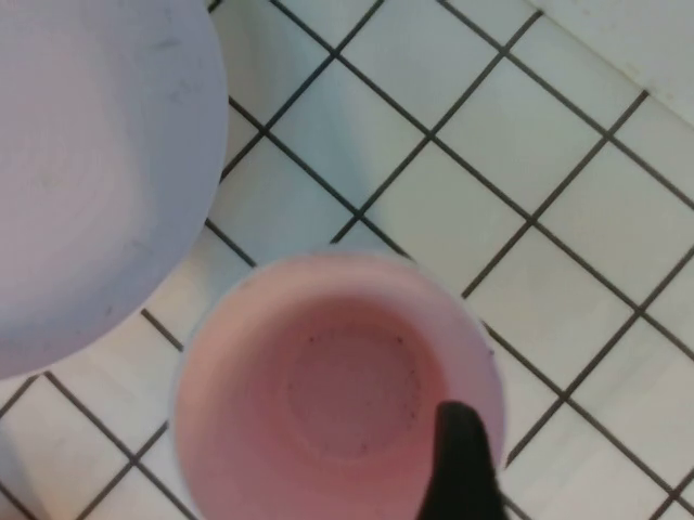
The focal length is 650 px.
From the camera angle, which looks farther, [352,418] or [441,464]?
[352,418]

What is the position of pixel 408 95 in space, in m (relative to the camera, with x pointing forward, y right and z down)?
(0.283, 0.030, -0.074)

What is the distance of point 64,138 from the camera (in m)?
0.283

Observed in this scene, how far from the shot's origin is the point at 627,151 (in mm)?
275

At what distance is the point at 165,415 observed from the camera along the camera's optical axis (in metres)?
0.277

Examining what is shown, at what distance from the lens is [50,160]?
281 mm

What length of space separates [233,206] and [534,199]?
127 millimetres

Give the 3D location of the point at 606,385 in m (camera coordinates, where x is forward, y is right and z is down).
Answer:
(0.264, 0.107, 0.047)

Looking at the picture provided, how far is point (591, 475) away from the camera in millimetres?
261

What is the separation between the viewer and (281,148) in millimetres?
284

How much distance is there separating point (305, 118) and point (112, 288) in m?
0.108

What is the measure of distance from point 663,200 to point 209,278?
0.191 meters

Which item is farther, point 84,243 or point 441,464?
point 84,243

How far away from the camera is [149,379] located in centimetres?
27.7

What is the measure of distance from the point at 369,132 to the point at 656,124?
0.118 meters

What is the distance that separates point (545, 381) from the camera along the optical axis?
26.7 cm

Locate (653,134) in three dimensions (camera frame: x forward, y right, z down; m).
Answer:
(0.273, 0.130, -0.055)

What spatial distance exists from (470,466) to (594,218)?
209 mm

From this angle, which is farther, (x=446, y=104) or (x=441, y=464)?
(x=446, y=104)

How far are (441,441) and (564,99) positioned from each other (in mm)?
220

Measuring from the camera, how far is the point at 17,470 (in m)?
0.278
